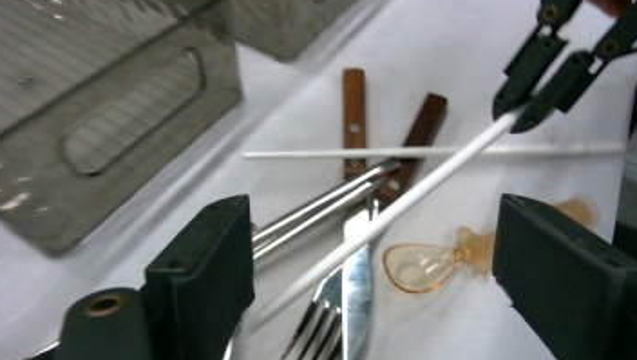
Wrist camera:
> In this photo, does pixel <532, 104> lie less than 0.08 m from the point the shot was taken from?
No.
> The steel knife at pixel <355, 292> is how far from the camera? Answer in metres. A rough figure will do.
0.19 m.
> Estimate how far from the lens the fork at pixel <317, 331> is. Answer in metres. A rough figure will do.
0.18 m.
> How much is the distance from the amber plastic spoon at pixel <422, 266> to the steel knife at pixel <355, 292>? Answer in metres. A rough figure will do.
0.04 m.
> Estimate the true distance between pixel <317, 46> and the fork at pixel <317, 331>. Answer in metres. A rough figure will do.
0.22 m.
> Checking: how far is pixel <527, 58> from pixel <308, 319>? Answer in metres. A rough figure will do.
0.15 m.
